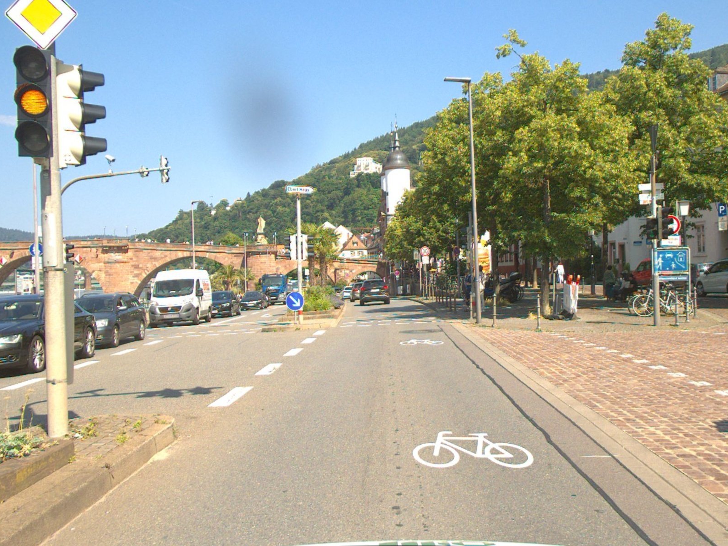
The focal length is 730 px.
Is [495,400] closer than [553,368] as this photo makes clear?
Yes

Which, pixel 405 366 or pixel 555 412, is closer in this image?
pixel 555 412

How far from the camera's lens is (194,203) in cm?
4996

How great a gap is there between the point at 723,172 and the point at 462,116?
10414 mm

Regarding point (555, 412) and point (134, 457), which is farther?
point (555, 412)

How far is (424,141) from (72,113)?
2438cm

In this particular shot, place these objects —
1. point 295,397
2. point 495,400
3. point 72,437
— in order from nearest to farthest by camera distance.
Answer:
point 72,437 → point 495,400 → point 295,397

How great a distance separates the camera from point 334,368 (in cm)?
1252

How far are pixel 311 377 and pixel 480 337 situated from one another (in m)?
7.07

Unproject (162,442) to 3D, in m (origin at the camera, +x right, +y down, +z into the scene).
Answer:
(-1.73, 1.40, 6.44)

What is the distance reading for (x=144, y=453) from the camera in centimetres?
599

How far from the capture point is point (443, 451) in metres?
6.27

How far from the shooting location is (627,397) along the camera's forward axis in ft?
28.1

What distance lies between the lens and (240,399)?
9392 mm

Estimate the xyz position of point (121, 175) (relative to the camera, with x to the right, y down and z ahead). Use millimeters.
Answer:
(-8566, -3303, 26447)

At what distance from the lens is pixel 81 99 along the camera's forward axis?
21.4 ft

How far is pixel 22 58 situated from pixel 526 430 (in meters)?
5.47

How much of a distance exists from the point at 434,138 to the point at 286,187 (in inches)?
287

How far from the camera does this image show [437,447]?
645 centimetres

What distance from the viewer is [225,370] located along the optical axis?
42.2ft

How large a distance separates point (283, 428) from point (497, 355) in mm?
7085

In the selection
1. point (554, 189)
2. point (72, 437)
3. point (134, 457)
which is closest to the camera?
point (134, 457)

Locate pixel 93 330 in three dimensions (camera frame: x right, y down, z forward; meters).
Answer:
(-6.53, 1.31, 18.13)
